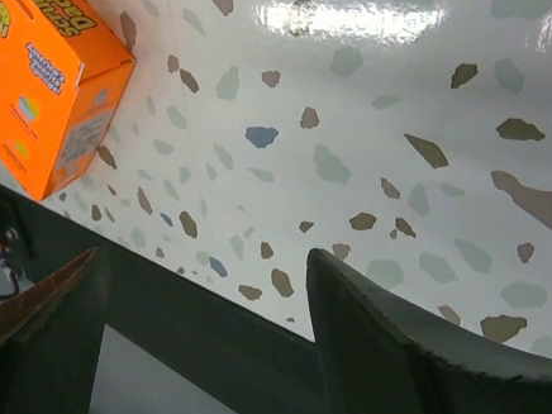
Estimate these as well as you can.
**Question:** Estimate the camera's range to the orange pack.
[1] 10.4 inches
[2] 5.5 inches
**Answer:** [1] 10.4 inches

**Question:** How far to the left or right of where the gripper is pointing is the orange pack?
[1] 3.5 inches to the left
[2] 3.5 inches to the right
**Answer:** [1] 3.5 inches to the left

